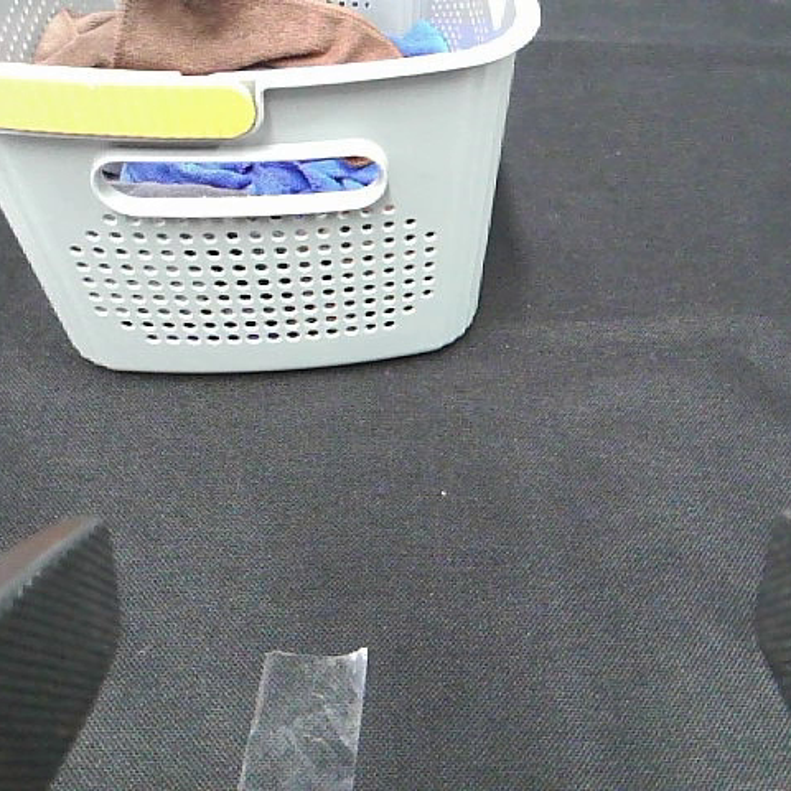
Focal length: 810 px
The left-right offset of the grey perforated basket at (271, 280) with respect to the end effector is 7.9 centimetres left.
The end effector reaches the brown plush towel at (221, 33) with its fingertips after moving 12.4 centimetres left, 8.1 centimetres up and 42.3 centimetres forward.
For a straight-on approach to the black table cloth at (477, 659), shift the end effector 1.9 centimetres right and 18.0 centimetres down.
